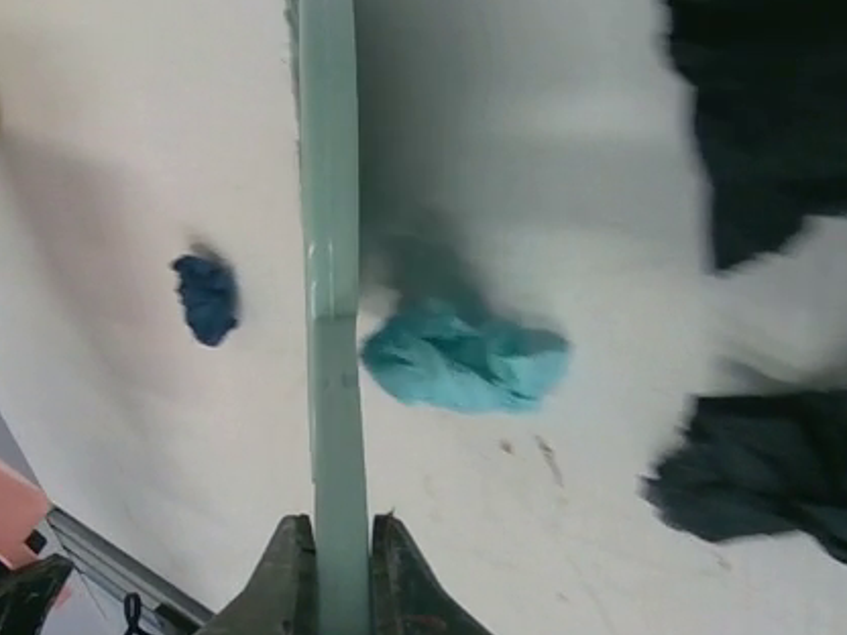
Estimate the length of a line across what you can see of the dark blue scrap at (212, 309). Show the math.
True size ≈ 3.5 cm
Edge pixels: (199, 255), (221, 342)
Size in pixels = √((221 - 199)² + (342 - 255)²) = 90 px
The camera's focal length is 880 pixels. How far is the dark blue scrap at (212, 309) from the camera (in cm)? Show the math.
Depth = focal length × true size / size in pixels = 880 × 3.5 / 90 = 34.2 cm
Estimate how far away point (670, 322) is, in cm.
20.6
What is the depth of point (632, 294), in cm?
20.9
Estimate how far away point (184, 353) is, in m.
0.414
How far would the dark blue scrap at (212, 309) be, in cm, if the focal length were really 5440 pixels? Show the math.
Depth = focal length × true size / size in pixels = 5440 × 3.5 / 90 = 211.6 cm
